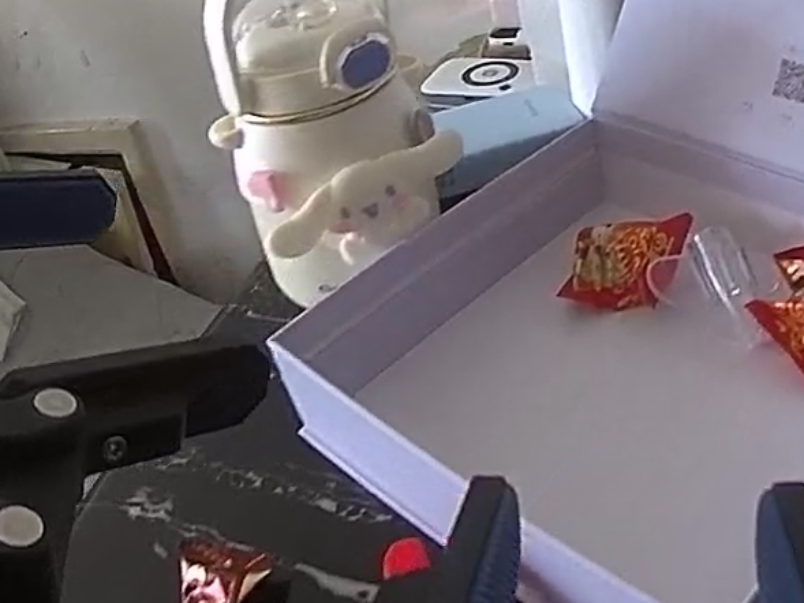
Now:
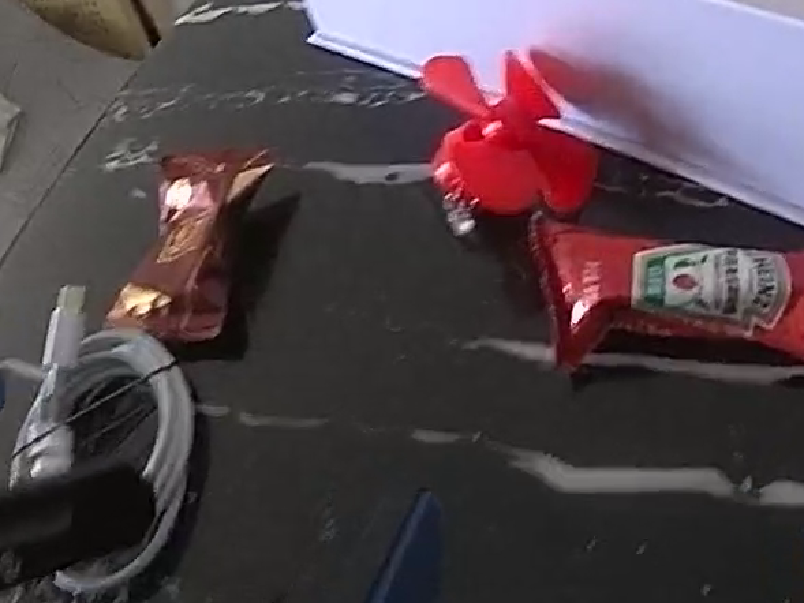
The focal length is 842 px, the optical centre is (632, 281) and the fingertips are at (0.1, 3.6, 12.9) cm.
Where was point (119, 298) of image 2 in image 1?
out of view
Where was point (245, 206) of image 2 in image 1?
[249, 599]
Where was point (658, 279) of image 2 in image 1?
out of view
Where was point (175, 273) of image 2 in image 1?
out of view
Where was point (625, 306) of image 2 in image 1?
out of view
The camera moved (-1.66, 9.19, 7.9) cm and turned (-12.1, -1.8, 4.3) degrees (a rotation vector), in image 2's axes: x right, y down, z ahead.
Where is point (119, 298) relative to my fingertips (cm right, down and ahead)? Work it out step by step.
In image 1: out of view, so can't triangulate
Depth ~ 20.7 cm
Right of the camera ~ -14.6 cm
Down from the camera ~ 0.5 cm
From the fingertips = (right, down, depth) - fingertips = (-14.6, 0.5, 20.7) - (0.1, 3.6, 12.9) = (-14.7, -3.1, 7.8) cm
Between the fingers? no
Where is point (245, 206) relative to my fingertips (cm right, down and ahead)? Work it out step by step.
In image 1: (249, 599)
Lens distortion: too large to triangulate
Depth ~ 22.6 cm
Right of the camera ~ -11.3 cm
Down from the camera ~ -2.2 cm
From the fingertips = (right, down, depth) - fingertips = (-11.3, -2.2, 22.6) - (0.1, 3.6, 12.9) = (-11.4, -5.8, 9.7) cm
Between the fingers? no
